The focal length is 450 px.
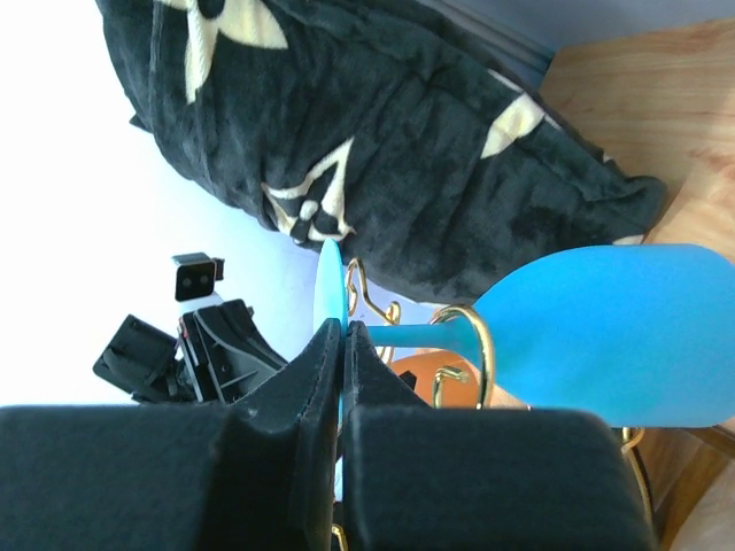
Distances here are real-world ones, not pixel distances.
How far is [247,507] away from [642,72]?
0.626 m

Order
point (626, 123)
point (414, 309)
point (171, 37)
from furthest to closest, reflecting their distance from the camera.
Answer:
point (414, 309), point (626, 123), point (171, 37)

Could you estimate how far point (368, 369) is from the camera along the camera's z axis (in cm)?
9.9

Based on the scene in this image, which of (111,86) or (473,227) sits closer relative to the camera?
(473,227)

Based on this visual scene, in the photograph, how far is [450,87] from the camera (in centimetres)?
41.2

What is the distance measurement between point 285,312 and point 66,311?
381 millimetres

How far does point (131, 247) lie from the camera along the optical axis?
0.756m

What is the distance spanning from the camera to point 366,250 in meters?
0.503

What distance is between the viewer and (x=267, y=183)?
46.9 centimetres

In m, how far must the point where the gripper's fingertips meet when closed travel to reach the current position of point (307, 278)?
0.691

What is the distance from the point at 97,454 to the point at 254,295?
81.9 centimetres

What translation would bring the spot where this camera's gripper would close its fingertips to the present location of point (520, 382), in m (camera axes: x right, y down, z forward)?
(0.065, 0.022, 0.019)

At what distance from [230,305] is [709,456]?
16.16 inches

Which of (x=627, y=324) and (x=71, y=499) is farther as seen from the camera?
(x=627, y=324)

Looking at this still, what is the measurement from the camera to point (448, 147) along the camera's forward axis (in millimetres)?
422

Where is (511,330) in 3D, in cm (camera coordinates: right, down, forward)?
(5.7, 2.2, 17.3)

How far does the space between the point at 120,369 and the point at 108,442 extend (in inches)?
18.96

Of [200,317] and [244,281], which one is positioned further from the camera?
[244,281]

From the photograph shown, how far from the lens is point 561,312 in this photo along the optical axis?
0.169 m

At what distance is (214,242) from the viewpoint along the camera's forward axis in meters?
0.777

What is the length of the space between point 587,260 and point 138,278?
0.770 meters

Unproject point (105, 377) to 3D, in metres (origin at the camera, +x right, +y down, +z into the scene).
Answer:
(-0.266, 0.107, 0.455)

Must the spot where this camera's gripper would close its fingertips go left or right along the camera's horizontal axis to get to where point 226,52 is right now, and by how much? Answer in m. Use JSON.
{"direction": "left", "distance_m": 0.115}

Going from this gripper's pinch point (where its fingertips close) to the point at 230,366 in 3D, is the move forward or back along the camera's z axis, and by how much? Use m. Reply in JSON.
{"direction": "forward", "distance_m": 0.264}

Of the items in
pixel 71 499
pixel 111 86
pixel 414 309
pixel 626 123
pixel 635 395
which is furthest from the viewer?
pixel 414 309

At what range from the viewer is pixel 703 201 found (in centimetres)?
39.4

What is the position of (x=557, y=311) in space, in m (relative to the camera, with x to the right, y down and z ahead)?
(0.074, 0.015, 0.170)
